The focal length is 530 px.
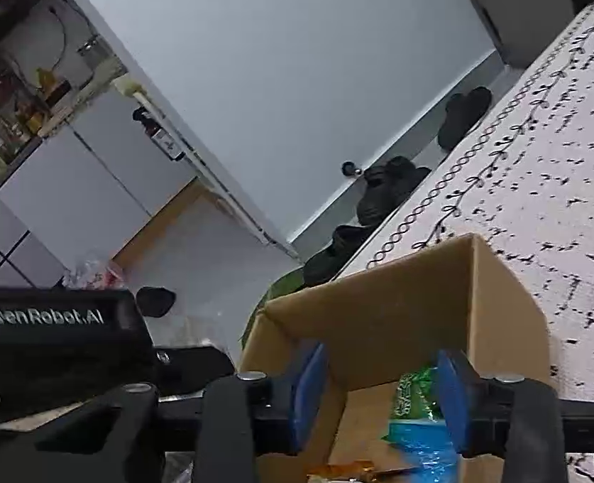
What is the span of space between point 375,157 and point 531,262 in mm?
1186

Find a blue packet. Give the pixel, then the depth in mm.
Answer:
(429,458), 269 mm

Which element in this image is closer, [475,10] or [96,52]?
[475,10]

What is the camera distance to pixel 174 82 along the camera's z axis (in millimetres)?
1242

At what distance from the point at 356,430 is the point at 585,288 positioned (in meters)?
0.169

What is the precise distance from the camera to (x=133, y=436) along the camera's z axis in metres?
0.077

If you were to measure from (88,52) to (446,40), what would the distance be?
76.95 inches

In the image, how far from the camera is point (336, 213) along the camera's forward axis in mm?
1456

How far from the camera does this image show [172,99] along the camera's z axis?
125.5 cm

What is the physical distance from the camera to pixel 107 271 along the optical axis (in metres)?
2.322

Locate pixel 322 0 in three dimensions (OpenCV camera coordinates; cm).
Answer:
(5.2, -64.0, 131.0)

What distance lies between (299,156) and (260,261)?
39.2 cm

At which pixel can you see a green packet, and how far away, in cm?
(414, 394), 27.6 cm

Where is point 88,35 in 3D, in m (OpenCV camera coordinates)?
(-1.161, -1.083, 2.556)

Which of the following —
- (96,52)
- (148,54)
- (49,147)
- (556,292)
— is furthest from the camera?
(96,52)

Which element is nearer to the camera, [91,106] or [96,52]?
[91,106]

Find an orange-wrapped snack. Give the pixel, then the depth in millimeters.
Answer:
[347, 480], 274 millimeters

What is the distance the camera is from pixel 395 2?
1.380m

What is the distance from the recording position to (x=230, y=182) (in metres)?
1.399

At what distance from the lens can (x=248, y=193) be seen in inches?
54.73
